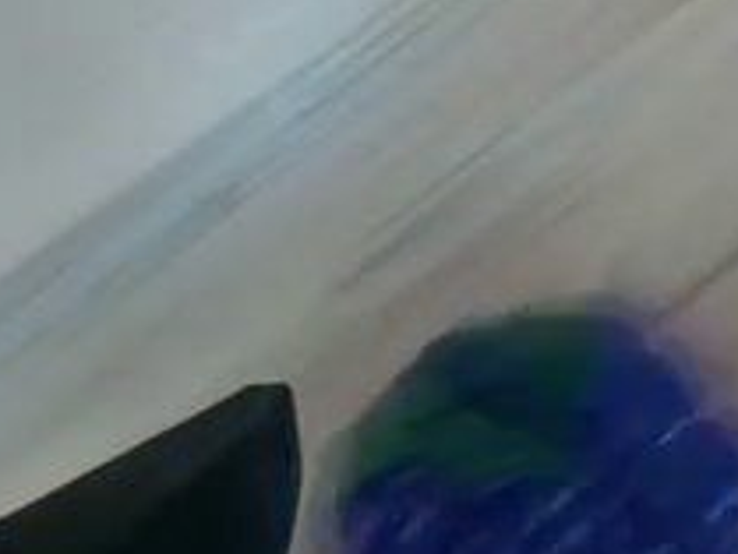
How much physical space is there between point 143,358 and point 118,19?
44mm

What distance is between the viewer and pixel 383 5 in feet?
0.50

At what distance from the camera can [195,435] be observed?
9.6 cm

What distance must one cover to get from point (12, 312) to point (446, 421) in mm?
66

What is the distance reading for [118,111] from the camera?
6.05 inches

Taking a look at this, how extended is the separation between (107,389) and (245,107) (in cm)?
4.1

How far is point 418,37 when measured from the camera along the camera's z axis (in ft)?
0.50

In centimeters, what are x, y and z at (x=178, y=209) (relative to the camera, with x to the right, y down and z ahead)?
(-2.4, -0.9, 15.4)

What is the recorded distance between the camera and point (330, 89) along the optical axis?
0.15 metres

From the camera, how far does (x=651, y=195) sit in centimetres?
15.0

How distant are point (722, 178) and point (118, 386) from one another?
0.276 ft

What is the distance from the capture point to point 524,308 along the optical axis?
0.15m

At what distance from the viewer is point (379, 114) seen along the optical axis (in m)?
0.15

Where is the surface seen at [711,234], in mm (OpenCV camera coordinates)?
(46, -6, 150)

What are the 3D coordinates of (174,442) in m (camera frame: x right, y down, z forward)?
(-0.015, 0.013, 0.096)

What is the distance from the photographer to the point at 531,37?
0.494 feet

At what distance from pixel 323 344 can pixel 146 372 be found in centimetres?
2.3

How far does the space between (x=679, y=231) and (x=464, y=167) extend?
1.19 inches
